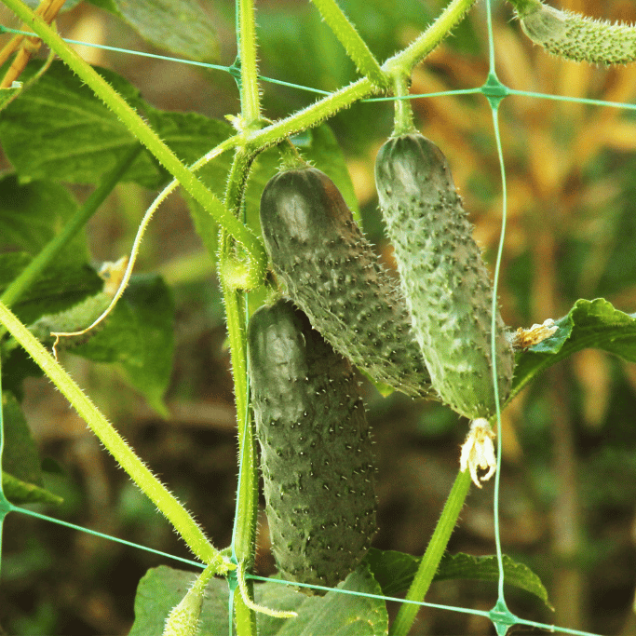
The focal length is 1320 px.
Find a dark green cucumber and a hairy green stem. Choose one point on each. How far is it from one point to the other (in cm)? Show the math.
Dark green cucumber: at (311, 448), depth ≈ 49.0 cm
Hairy green stem: at (402, 109), depth ≈ 47.4 cm
Gap in the image plane ≈ 12.8 cm
Depth gap = 49.0 - 47.4 = 1.6 cm
Total distance = sqrt(gap in the image plane^2 + depth gap^2) = sqrt(12.8^2 + 1.6^2) = 12.9 cm
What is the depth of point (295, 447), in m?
0.489
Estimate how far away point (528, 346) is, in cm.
51.1
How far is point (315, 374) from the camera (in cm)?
49.6
